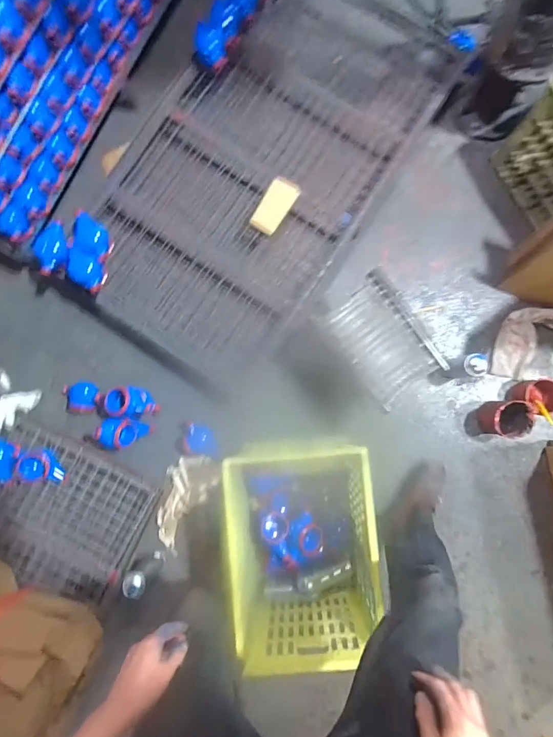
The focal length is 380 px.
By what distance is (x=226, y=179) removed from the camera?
1131mm

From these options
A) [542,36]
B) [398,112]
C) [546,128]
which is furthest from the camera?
[398,112]

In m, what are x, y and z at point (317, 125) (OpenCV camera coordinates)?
(0.121, -0.719, 1.123)

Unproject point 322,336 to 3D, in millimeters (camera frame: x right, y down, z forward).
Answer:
(120, -81, 968)

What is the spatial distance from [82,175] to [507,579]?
5.851 feet

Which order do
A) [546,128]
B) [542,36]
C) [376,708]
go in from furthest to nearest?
[546,128]
[542,36]
[376,708]

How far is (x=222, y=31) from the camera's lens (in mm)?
1055

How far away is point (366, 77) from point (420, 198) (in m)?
0.40

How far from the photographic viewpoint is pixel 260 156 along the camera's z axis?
1.12 m

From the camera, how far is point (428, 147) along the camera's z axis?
1223 mm

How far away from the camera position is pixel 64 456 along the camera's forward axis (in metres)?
1.10

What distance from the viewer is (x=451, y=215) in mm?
1293

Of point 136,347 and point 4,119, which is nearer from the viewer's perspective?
point 4,119

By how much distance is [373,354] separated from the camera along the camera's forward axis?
36.73 inches

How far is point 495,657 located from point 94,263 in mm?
1614

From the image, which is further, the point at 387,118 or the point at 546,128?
the point at 387,118

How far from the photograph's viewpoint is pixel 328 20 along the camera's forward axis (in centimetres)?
114.7

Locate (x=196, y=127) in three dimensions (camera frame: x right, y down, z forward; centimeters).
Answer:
(-23.7, -72.1, 114.4)

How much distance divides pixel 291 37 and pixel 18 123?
0.81m

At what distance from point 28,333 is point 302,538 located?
1076 millimetres

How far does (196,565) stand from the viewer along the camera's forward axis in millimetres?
1202

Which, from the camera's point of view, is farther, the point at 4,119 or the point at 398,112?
the point at 398,112

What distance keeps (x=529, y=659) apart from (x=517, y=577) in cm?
23.7
